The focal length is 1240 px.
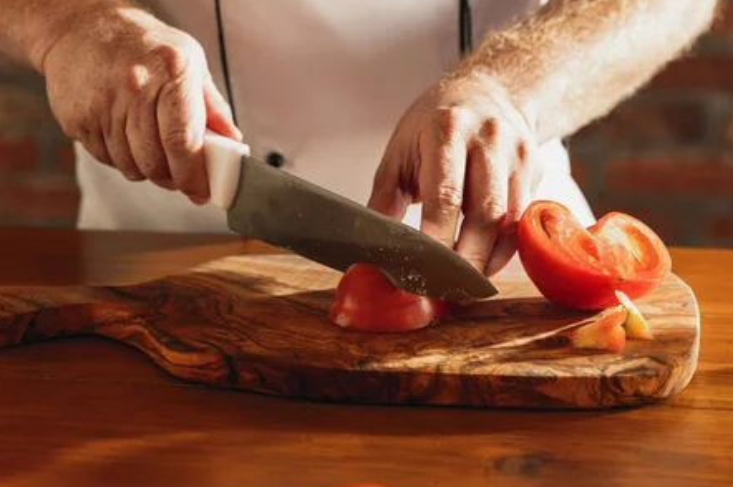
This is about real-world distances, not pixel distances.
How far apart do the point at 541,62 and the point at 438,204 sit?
30cm

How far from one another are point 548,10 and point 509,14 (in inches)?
5.0

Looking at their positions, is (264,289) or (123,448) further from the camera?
(264,289)

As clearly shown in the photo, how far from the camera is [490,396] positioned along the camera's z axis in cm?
93

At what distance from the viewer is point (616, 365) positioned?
3.10 feet

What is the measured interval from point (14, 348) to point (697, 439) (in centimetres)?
56

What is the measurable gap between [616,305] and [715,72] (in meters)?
1.34

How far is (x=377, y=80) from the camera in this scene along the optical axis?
4.76ft

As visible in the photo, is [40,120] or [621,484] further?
[40,120]

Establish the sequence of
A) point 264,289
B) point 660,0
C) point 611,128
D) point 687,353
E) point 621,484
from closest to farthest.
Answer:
1. point 621,484
2. point 687,353
3. point 264,289
4. point 660,0
5. point 611,128

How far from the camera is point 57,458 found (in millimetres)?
853

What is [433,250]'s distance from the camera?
1.01 metres

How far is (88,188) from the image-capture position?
161cm

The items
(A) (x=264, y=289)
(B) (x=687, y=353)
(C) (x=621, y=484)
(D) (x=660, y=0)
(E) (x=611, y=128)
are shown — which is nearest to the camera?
(C) (x=621, y=484)

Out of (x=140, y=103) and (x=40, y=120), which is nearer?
(x=140, y=103)

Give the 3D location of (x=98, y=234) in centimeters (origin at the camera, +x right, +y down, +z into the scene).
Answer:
(-30, -1, 141)

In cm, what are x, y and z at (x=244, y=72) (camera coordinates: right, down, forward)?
(-14, -20, 145)

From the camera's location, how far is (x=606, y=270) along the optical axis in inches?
40.8

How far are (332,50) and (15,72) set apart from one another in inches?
45.2

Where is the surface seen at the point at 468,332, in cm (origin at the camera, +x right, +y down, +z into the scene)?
(8, 7, 103)

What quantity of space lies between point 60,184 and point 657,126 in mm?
1173

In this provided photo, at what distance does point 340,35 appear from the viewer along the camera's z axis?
1.43 metres

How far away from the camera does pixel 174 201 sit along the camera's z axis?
1.53 m
